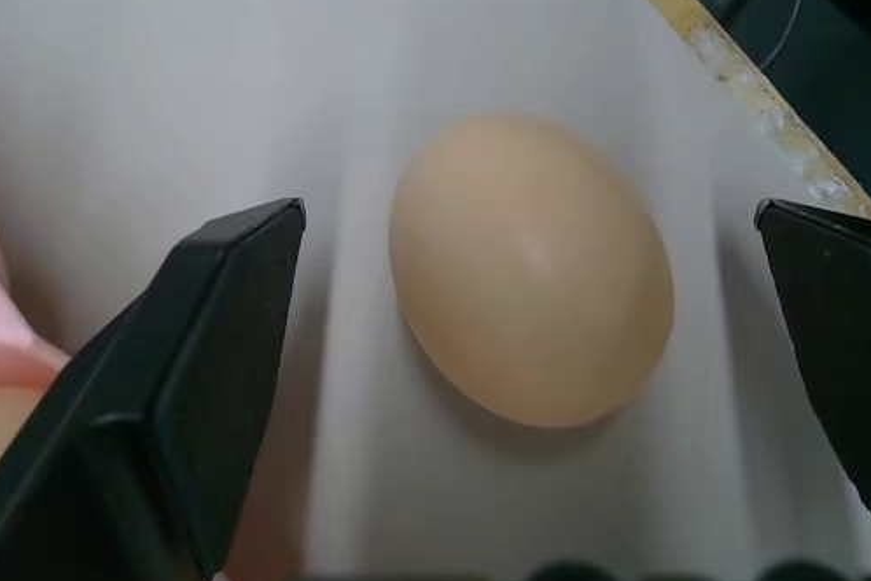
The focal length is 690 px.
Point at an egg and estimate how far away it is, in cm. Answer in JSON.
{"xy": [530, 263], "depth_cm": 8.3}
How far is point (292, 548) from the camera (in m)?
0.105
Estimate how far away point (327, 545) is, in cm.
10.4
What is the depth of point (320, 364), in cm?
11.5
